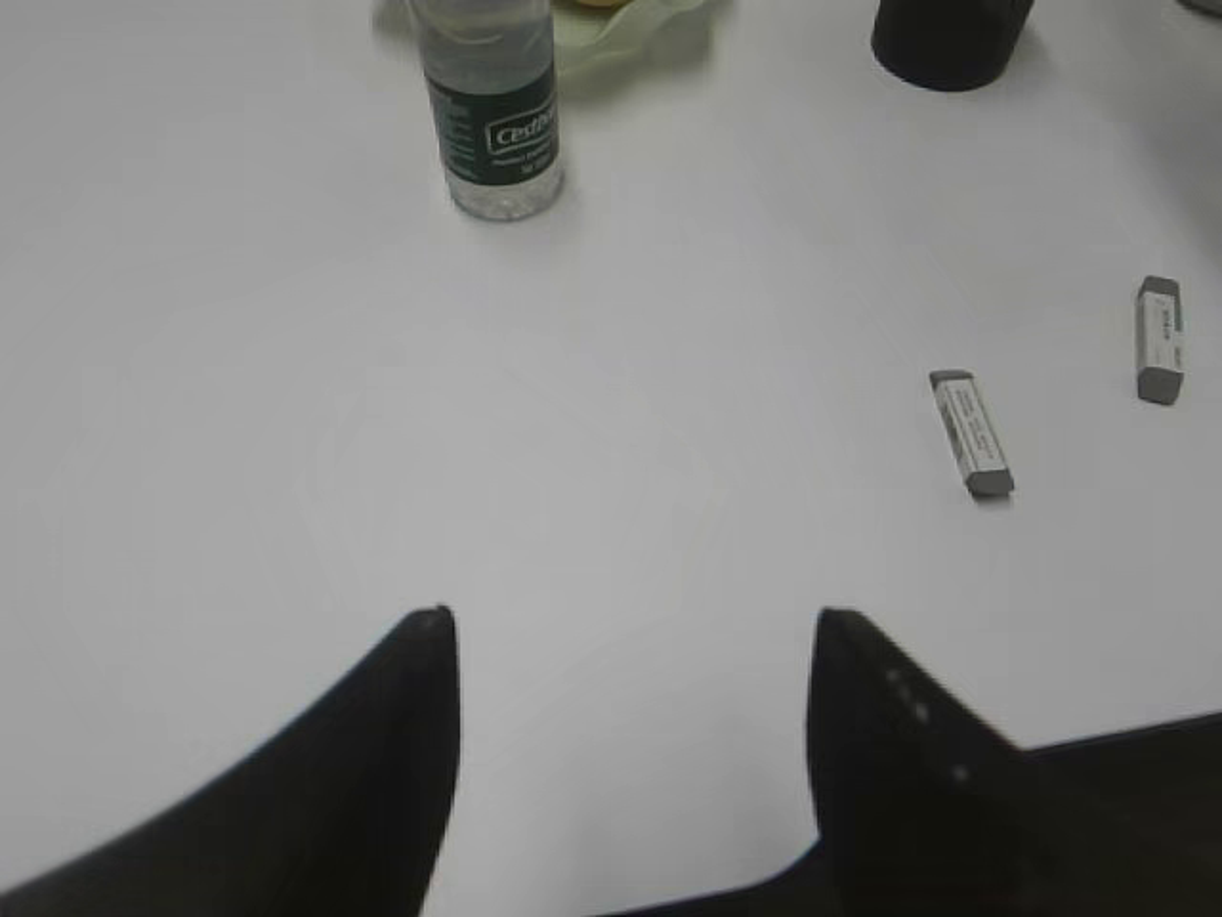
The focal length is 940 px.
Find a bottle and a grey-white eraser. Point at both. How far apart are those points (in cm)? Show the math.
Bottle: at (485, 48), depth ≈ 38.8 cm
Grey-white eraser: at (1159, 306), depth ≈ 42.9 cm
Gap across the image ≈ 31.6 cm
Depth gap = 42.9 - 38.8 = 4.1 cm
Distance = √(gap across the image² + depth gap²) = √(31.6² + 4.1²) = 31.9 cm
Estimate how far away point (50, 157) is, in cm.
48.7
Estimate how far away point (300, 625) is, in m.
0.352
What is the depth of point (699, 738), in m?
0.332
